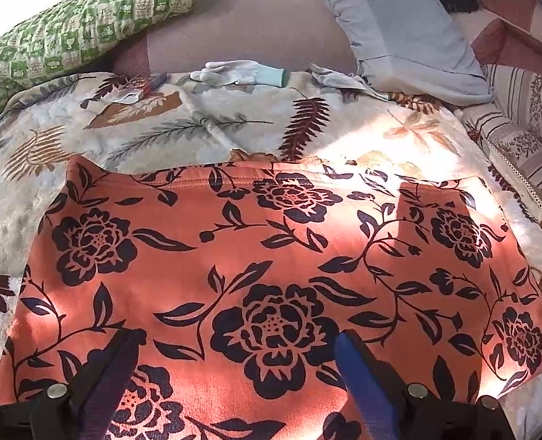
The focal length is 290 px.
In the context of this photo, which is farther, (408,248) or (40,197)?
(40,197)

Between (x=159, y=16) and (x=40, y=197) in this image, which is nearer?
(x=40, y=197)

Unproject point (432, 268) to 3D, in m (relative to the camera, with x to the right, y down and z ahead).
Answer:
(0.136, 0.036, 0.209)

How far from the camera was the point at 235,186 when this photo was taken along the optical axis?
0.266 meters

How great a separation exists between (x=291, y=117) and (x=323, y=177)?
0.171 m

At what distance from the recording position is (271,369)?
14.3cm

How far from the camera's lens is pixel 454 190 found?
11.69 inches

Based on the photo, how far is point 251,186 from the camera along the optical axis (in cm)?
26.8

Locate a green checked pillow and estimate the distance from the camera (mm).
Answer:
(72, 35), 362 mm

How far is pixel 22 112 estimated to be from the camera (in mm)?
395

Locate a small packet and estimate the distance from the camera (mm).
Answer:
[142, 88], 443 mm

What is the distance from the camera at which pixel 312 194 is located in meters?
0.264

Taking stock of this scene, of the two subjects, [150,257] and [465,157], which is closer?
[150,257]

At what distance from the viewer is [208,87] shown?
473mm

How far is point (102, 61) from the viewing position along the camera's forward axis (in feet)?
1.550

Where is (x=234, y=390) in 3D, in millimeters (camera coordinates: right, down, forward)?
(-18, 91, 132)

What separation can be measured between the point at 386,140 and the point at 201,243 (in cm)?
34.7

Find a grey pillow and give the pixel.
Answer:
(402, 16)

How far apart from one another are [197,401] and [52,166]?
1.151 ft

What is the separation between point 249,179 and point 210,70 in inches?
12.97
